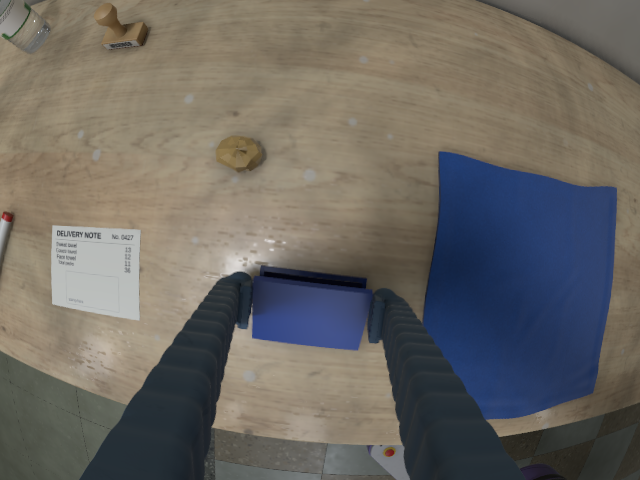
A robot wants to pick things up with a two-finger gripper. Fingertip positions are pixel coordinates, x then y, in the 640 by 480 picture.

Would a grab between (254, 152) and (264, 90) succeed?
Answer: No

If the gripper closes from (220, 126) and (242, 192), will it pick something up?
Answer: Yes

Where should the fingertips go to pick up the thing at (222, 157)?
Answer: [[235, 182], [245, 130]]

